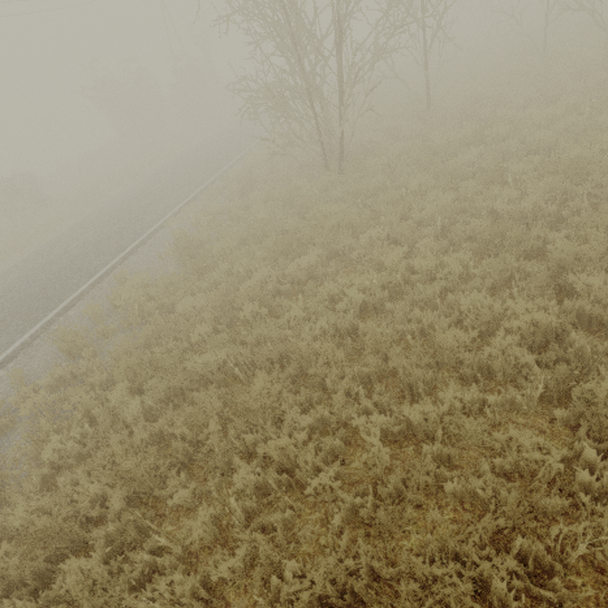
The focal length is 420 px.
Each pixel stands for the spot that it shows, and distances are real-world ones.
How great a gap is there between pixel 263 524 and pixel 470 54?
87.6 ft

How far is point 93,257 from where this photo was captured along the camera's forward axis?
1397 cm

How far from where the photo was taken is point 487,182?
937cm

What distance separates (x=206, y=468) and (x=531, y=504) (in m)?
3.71

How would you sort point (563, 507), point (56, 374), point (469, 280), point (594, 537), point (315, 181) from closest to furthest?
point (594, 537) → point (563, 507) → point (469, 280) → point (56, 374) → point (315, 181)

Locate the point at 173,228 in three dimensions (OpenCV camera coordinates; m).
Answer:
(-4.55, -2.57, 14.73)

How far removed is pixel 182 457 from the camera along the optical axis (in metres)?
5.28

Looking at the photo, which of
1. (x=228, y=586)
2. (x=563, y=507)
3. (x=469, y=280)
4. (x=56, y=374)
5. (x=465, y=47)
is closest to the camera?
(x=563, y=507)

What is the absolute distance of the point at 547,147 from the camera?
10210mm

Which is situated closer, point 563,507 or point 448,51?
point 563,507

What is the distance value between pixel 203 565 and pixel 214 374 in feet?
10.5

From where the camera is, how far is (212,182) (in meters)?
18.6

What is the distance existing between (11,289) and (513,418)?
15037mm

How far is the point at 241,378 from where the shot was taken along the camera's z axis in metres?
6.27

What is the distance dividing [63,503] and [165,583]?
2.00 m

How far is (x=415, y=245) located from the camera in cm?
802

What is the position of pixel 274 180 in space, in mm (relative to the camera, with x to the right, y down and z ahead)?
(-1049, -4172, 14799)

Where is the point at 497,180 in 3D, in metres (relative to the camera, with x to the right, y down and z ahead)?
(4.10, -2.57, 9.28)

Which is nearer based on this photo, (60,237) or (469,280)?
(469,280)

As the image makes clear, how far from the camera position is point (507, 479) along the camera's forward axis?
3998 millimetres

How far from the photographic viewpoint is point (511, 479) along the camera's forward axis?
3.98 metres

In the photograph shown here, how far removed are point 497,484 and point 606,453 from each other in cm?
117

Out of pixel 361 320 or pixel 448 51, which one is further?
pixel 448 51
